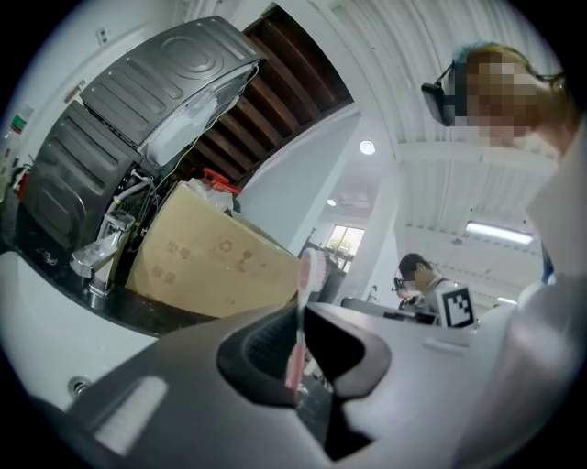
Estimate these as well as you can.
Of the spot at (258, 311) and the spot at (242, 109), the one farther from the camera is the spot at (242, 109).
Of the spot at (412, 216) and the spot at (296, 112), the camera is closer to the spot at (296, 112).
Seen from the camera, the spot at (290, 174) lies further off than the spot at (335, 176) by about 0.38 metres.
